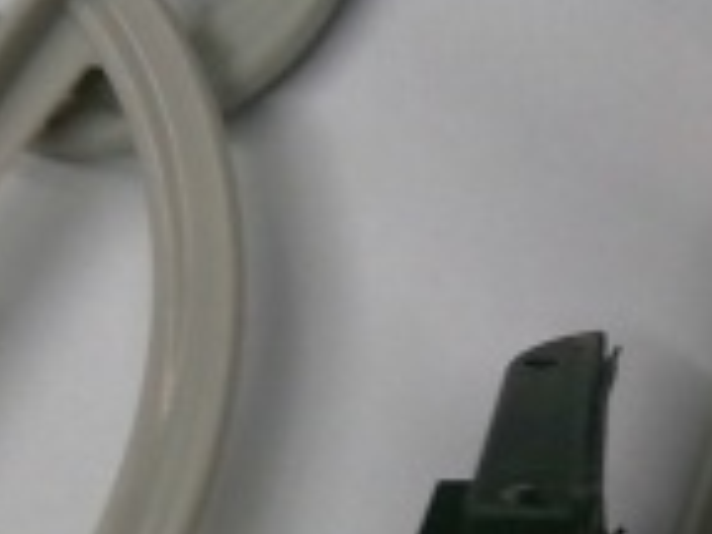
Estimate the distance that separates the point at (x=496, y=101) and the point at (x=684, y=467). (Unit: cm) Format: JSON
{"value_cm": 5}

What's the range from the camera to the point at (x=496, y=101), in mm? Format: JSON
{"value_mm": 136}

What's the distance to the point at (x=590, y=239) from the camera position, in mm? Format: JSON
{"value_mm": 125}

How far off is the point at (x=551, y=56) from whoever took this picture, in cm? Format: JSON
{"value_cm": 14}

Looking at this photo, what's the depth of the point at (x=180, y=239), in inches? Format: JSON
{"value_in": 5}

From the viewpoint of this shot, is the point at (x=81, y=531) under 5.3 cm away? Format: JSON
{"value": false}

